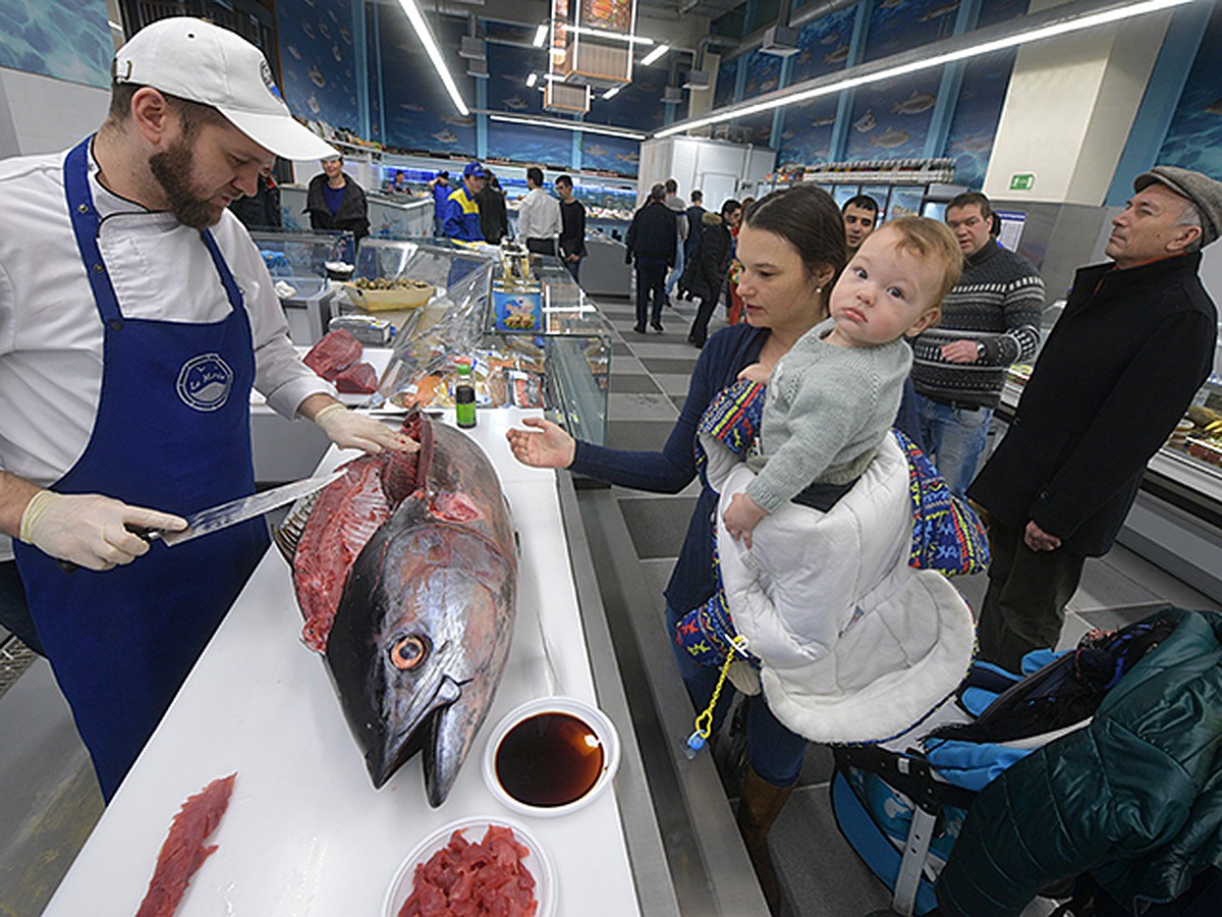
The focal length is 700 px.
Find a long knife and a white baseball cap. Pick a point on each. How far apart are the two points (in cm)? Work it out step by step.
Long knife: pixel (232, 513), depth ≈ 85.9 cm
White baseball cap: pixel (218, 79), depth ≈ 82.5 cm
Difference across the image ≈ 51.4 cm
Depth difference = 85.9 - 82.5 = 3.4 cm
Straight-line distance = √(difference across the image² + depth difference²) = √(51.4² + 3.4²) = 51.5 cm
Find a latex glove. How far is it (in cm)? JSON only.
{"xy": [91, 528], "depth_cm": 75.3}
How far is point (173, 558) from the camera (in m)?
0.96
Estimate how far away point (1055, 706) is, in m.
1.04
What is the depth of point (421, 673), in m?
0.70
